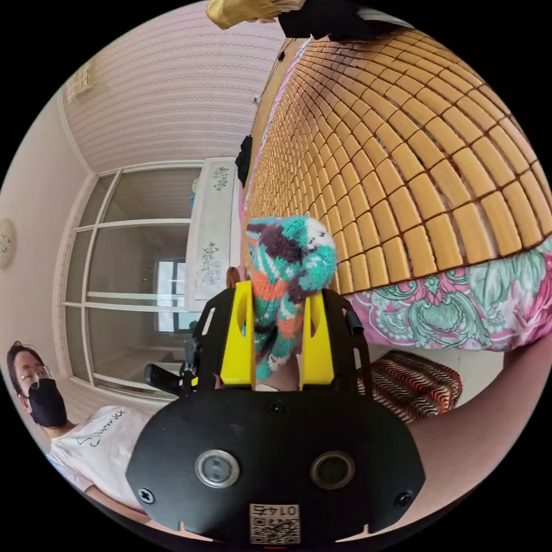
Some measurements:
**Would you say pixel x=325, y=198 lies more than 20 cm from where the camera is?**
yes

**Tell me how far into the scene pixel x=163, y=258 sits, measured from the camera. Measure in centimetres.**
170.3 cm

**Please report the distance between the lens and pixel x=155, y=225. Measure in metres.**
1.713 m

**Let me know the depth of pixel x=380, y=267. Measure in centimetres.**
18.1 cm

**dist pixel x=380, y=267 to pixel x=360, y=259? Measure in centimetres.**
3.8 cm

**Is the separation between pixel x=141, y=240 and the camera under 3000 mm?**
yes

